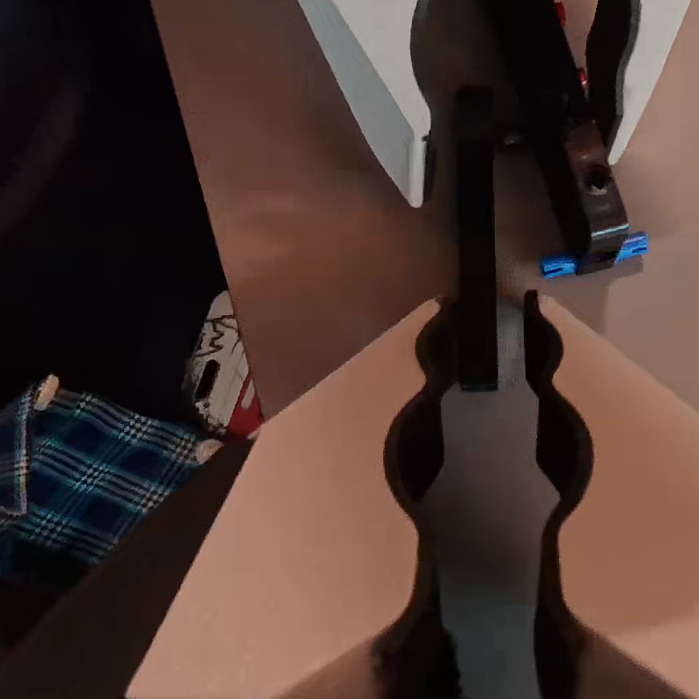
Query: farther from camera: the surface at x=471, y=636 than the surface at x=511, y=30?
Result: No
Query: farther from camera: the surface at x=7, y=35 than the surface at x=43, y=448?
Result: No
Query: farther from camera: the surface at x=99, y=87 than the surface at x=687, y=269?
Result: Yes
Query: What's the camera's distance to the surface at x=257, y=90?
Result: Estimated at 17.9 centimetres.
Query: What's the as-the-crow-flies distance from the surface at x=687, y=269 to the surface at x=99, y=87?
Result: Best guess: 15.8 centimetres.
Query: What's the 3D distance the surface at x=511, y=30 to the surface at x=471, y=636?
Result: About 13.4 centimetres, straight-line.
